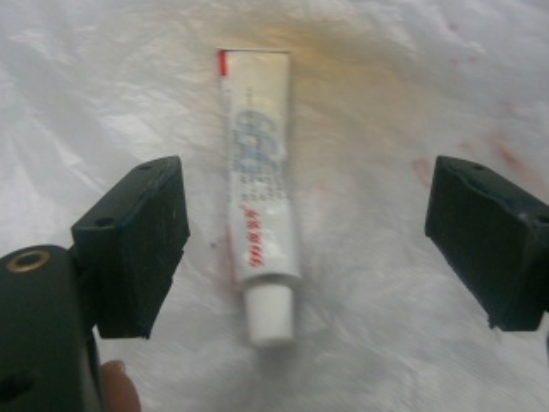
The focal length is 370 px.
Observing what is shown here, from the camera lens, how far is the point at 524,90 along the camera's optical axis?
0.612ft

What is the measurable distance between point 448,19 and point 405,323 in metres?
0.173

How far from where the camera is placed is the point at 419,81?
0.182 metres

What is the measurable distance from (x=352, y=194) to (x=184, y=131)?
0.241 ft

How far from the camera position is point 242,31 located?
185mm

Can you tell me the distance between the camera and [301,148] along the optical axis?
6.17 inches

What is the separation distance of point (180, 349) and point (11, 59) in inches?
5.58

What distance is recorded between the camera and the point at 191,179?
14.6 cm

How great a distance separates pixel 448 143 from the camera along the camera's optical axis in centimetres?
16.7

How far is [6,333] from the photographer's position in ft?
0.186

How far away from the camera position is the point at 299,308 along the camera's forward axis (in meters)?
0.128

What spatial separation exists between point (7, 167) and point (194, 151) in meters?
0.068

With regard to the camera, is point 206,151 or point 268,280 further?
point 206,151

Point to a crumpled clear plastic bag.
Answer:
(54, 103)

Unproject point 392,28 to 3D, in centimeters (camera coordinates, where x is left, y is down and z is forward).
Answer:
(-6.3, -9.5, 19.7)

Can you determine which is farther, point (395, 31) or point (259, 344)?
point (395, 31)

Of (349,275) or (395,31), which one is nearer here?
(349,275)

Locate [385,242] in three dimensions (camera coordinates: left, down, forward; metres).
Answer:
(-0.043, 0.014, 0.142)
